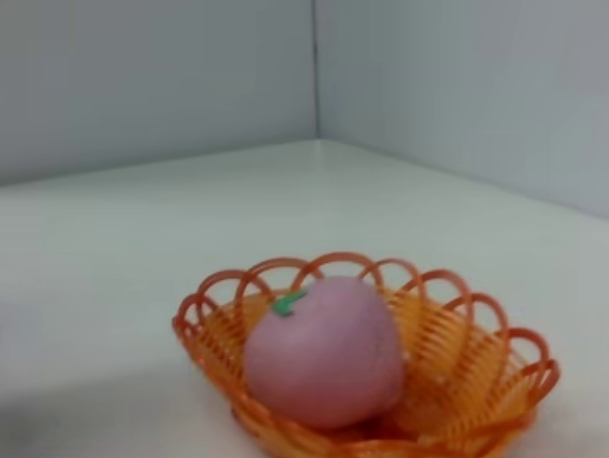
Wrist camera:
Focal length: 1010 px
Determine whether pixel (232,124) or pixel (428,250) is closer to the camera. pixel (428,250)
In this picture, how far from the camera is pixel (484,398)? Measure in meters. 0.402 metres
Is pixel (71,29) or pixel (480,356) the nearer one? pixel (480,356)
Hey, which is nearer the camera, pixel (512,376) or pixel (244,76)? pixel (512,376)
Using depth, how far is pixel (484,398) from pixel (428,250)? Measure in meters. 0.248 metres
distance pixel (71,29) and pixel (232,124)
Measure in meters. 0.178 metres
